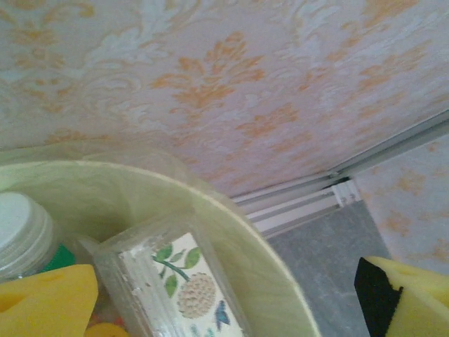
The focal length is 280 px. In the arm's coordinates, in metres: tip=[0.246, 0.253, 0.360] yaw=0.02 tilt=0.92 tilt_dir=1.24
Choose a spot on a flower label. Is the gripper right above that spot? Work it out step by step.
Flower label: at (184, 281)
Spot straight below the gripper: (179, 275)
Gap right in the picture ≈ 0.003 m
Gap up in the picture ≈ -0.002 m
Picture right, in the arm's axes = (cos(yaw), sin(yaw)) = (cos(0.02), sin(0.02)) = (1.000, 0.020)
Picture up, in the arm's axes = (-sin(yaw), cos(yaw)) = (-0.020, 1.000)
Move = gap right * picture right + gap up * picture up = 0.003 * (1.000, 0.020) + (-0.002) * (-0.020, 1.000) = (0.003, -0.002) m
Target = tip + move = (0.246, 0.253) + (0.003, -0.002) = (0.249, 0.251) m
Distance to move = sqrt(0.003^2 + (-0.002)^2) = 0.004 m
Lined up (within 0.02 m)? 0.004 < 0.02, so yes
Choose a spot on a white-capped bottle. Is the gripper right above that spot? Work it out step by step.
White-capped bottle: at (20, 232)
Spot straight below the gripper: (179, 275)
Gap right in the picture ≈ -0.077 m
Gap up in the picture ≈ 0.020 m
Picture right, in the arm's axes = (cos(yaw), sin(yaw)) = (cos(0.02), sin(0.02)) = (1.000, 0.020)
Picture up, in the arm's axes = (-sin(yaw), cos(yaw)) = (-0.020, 1.000)
Move = gap right * picture right + gap up * picture up = -0.077 * (1.000, 0.020) + 0.020 * (-0.020, 1.000) = (-0.077, 0.018) m
Target = tip + move = (0.246, 0.253) + (-0.077, 0.018) = (0.169, 0.271) m
Distance to move = sqrt((-0.077)^2 + 0.018^2) = 0.079 m
Lined up (within 0.02 m)? 0.079 >= 0.02, so no
